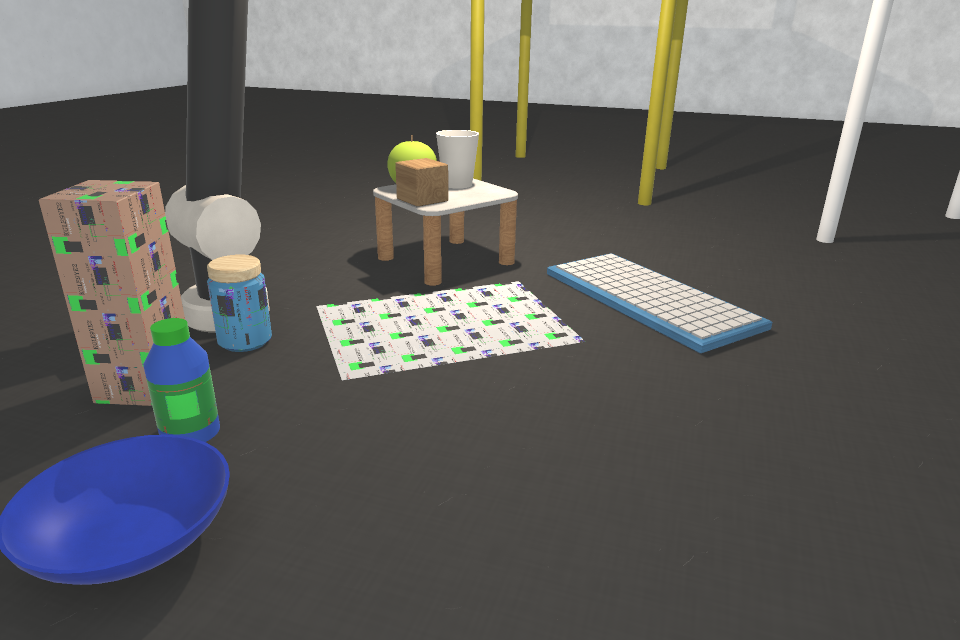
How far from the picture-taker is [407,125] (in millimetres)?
2314

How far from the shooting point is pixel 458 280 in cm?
99.1

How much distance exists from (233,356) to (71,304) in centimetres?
18.2

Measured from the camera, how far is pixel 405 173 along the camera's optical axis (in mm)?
941

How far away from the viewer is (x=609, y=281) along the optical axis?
3.118 feet

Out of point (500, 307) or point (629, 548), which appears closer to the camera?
point (629, 548)

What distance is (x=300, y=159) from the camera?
1.77 meters

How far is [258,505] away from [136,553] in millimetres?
91

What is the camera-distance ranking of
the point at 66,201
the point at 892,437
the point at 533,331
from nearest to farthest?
the point at 66,201 < the point at 892,437 < the point at 533,331

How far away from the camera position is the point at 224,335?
0.76 m

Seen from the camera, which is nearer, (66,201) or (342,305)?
(66,201)

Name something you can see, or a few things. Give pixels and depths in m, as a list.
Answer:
- bottle (180,382): 0.579 m
- keyboard (661,302): 0.884 m

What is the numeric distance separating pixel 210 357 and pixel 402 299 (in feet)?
0.88

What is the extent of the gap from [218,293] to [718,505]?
55.5 centimetres

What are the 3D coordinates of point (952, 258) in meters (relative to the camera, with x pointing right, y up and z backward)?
(0.795, 0.103, -1.117)

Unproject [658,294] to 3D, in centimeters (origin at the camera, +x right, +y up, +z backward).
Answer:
(24.4, 3.5, -90.9)

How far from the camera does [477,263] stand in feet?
3.48

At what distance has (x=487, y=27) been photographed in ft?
9.43
